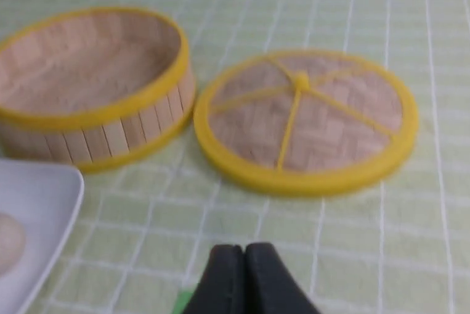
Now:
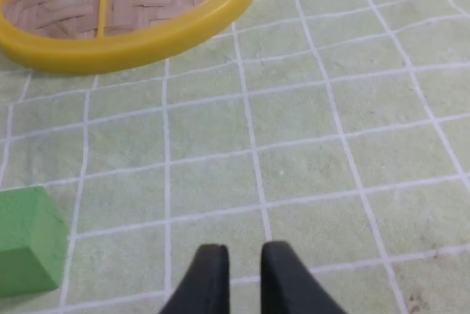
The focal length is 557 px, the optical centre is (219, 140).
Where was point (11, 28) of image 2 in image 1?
[213, 139]
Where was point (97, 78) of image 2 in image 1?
[268, 200]
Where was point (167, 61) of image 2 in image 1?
[323, 202]
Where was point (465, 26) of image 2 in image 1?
out of view
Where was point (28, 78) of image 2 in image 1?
[218, 183]
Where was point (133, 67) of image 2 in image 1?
[298, 200]
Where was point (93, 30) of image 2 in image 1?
[273, 162]
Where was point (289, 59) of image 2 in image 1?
[422, 235]
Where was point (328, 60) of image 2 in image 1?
[454, 248]
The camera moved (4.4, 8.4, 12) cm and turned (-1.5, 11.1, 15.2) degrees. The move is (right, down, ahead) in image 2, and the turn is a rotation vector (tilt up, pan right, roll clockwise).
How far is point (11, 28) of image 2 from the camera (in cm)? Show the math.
In image 1: (213, 139)
Lens distortion: small
Corrected for the turn = (213, 139) rotated by (1.5, -11.1, -15.2) degrees = (103, 140)
Parallax in y = 140 − 28 = 112 px
Pixels from centre = 140 − 140 = 0 px
Depth = (focal length × move down − pixels from centre × move ahead) ÷ parallax = (557 × 8.4 − 0 × 12) ÷ 112 = (4678.8 − 0) ÷ 112 = 4678.8 ÷ 112 = 41.8 cm
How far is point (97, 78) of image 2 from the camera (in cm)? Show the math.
In image 1: (268, 200)
Lens distortion: small
Corrected for the turn = (268, 200) rotated by (1.5, -11.1, -15.2) degrees = (173, 185)
Parallax in y = 185 − 78 = 107 px
Pixels from centre = 185 − 140 = 45 px
Depth = (focal length × move down − pixels from centre × move ahead) ÷ parallax = (557 × 8.4 − 45 × 12) ÷ 107 = (4678.8 − 540) ÷ 107 = 4138.8 ÷ 107 = 38.7 cm
